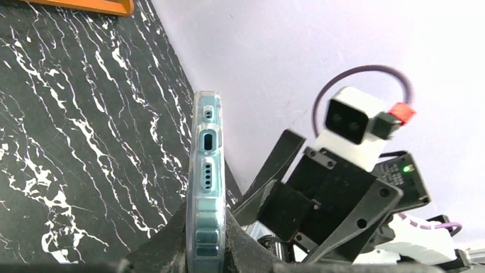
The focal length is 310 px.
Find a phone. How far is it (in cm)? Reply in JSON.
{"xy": [205, 198], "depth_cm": 9.4}
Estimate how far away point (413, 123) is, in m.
0.668
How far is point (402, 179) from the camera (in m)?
0.318
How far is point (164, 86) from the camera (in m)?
0.661
